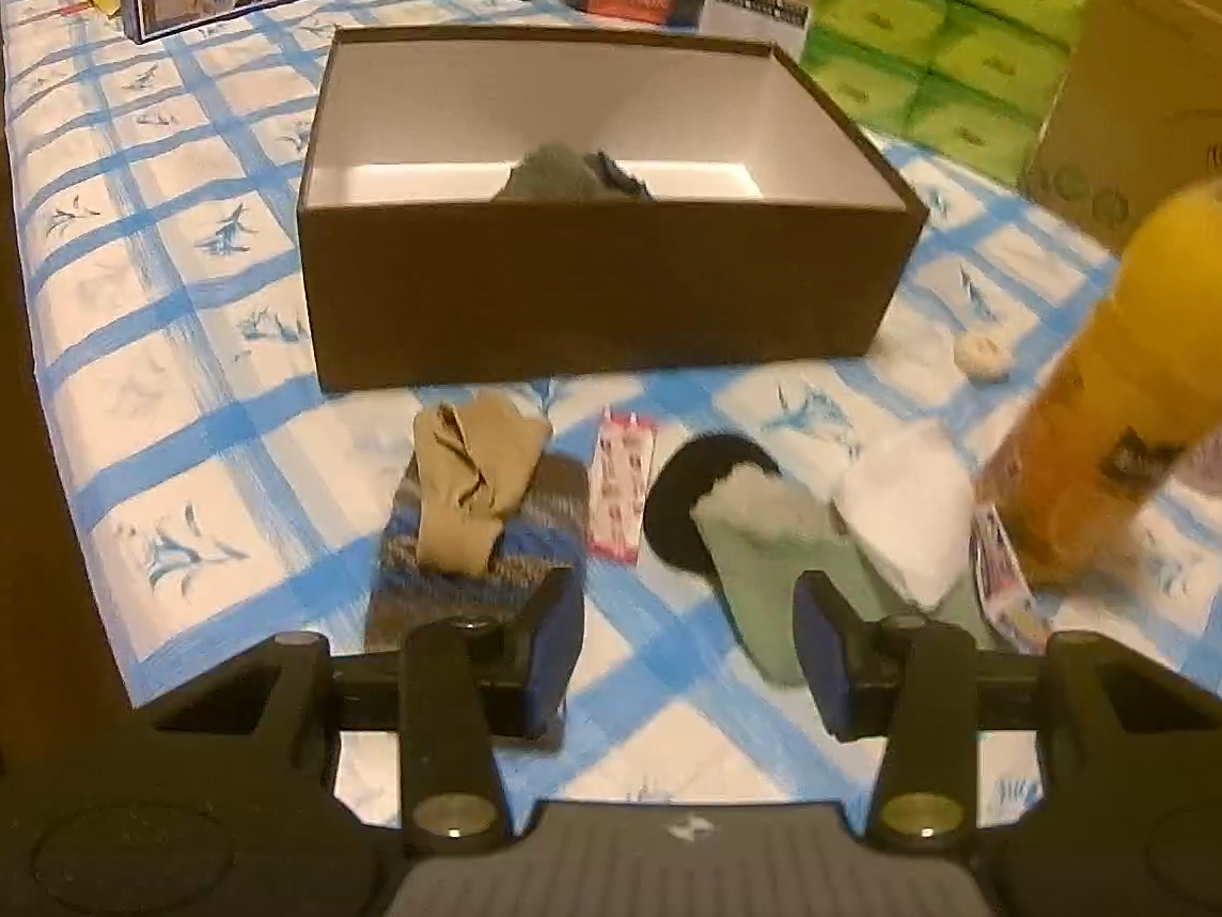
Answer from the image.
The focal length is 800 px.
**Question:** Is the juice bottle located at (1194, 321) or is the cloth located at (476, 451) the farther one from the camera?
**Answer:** It's the cloth.

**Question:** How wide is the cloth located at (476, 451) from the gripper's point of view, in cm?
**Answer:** roughly 5.0 centimetres

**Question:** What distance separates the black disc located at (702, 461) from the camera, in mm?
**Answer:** Approximately 416 millimetres.

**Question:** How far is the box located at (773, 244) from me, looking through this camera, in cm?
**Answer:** It's 41.9 centimetres away.

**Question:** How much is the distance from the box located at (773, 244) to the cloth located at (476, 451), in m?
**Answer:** Close to 0.189 metres.

